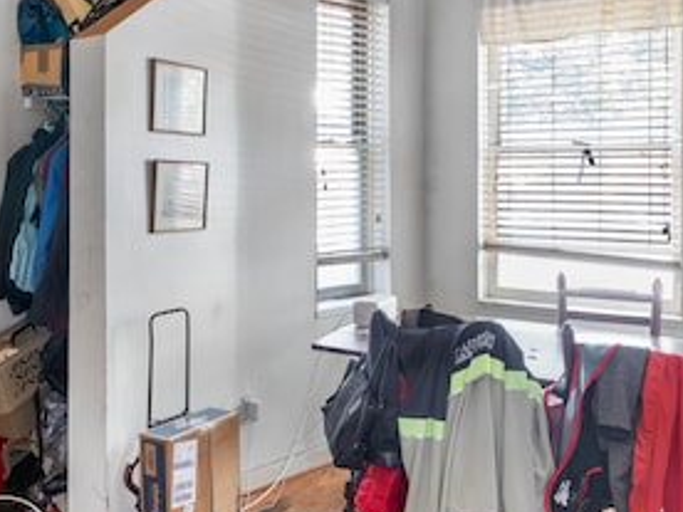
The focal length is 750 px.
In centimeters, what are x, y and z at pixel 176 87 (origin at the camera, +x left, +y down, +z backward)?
(64, -65, -281)

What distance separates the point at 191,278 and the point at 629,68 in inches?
88.9

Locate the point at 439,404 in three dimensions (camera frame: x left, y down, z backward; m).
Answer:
(-0.26, 0.40, -2.21)

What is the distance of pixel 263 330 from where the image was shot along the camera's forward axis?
3.36 metres

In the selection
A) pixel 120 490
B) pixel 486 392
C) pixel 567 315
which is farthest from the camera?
pixel 567 315

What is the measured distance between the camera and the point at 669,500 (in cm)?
214

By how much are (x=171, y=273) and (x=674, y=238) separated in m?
2.28

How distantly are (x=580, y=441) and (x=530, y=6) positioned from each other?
2.30 m

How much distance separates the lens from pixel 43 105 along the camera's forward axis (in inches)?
123

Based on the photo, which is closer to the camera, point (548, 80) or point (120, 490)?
point (120, 490)

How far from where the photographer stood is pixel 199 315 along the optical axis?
9.99 feet

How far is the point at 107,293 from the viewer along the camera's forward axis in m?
2.59

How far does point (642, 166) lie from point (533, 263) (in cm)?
69

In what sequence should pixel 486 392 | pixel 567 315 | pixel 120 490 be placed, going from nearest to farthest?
pixel 486 392 → pixel 120 490 → pixel 567 315

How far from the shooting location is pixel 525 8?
145 inches

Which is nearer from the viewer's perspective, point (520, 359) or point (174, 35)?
point (520, 359)

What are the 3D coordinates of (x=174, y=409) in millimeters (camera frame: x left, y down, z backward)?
(655, 582, -2954)

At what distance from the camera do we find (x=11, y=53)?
3007 mm

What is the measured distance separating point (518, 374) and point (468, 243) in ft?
6.14

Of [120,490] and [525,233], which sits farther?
[525,233]

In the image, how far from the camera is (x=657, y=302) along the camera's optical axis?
10.3ft

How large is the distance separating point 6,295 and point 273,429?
1.30 meters

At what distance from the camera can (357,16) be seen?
3.71 meters
